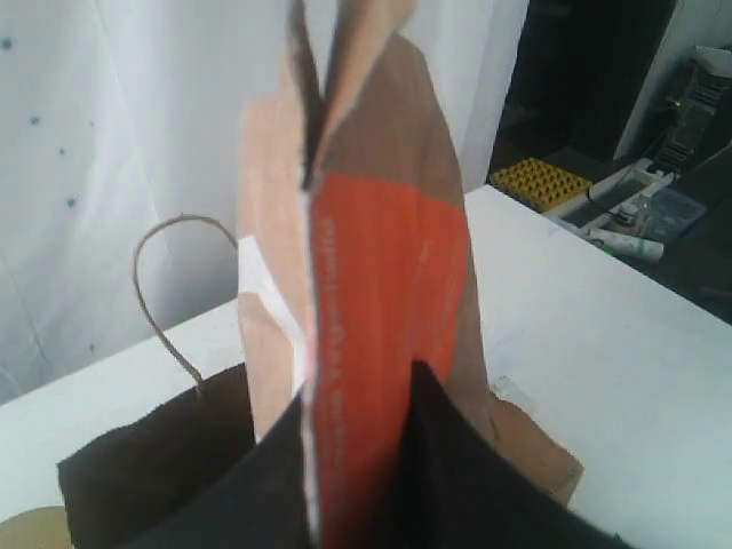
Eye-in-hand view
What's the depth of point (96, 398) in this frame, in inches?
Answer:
24.6
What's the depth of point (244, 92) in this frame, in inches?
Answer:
26.3
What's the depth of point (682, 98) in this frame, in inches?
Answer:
98.1
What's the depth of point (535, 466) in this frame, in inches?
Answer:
11.0
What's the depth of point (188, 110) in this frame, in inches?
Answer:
25.0
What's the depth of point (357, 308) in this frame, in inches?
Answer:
3.1
